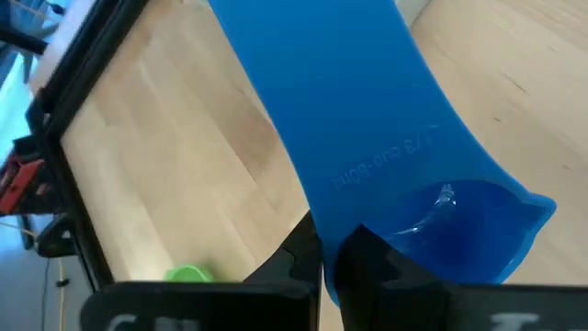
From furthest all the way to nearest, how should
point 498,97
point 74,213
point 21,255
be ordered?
point 21,255, point 74,213, point 498,97

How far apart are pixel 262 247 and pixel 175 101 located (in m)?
0.21

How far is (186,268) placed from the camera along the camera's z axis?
29.0 cm

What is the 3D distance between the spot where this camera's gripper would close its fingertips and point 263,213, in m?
0.17

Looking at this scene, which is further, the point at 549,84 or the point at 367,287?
the point at 549,84

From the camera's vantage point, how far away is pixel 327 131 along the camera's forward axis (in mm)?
88

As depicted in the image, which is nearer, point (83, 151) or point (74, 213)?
point (74, 213)

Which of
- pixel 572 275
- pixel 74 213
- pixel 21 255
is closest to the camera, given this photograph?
pixel 572 275

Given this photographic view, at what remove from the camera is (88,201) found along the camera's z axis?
0.42m

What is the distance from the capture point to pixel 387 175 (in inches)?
3.39

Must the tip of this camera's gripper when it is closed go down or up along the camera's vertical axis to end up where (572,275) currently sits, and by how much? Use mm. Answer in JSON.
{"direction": "down", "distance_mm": 43}

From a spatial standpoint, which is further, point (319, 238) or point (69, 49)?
point (69, 49)

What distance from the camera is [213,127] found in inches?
12.59

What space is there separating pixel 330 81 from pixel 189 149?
278mm

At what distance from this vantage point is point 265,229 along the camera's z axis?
0.904 feet

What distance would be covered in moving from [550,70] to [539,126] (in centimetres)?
3.7

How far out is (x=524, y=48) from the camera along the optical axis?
19.6 cm

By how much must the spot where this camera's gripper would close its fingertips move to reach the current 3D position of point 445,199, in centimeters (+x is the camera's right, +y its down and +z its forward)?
(4.9, -0.7, 0.8)

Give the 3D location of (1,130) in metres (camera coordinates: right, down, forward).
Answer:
(-2.532, -0.331, 2.528)

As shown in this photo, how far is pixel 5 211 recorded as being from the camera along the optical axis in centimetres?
179.5

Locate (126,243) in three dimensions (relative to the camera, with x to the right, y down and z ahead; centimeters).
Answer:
(-21.2, 9.3, 36.8)

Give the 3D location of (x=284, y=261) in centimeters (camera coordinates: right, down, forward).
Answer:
(-0.3, 2.1, 6.6)

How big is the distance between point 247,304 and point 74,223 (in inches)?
18.48

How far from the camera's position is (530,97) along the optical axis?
0.19 meters

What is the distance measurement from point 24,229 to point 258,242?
123.77 inches

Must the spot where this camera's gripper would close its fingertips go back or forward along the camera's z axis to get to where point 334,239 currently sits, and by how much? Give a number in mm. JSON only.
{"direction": "back", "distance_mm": 22}

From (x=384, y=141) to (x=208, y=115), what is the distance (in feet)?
0.90
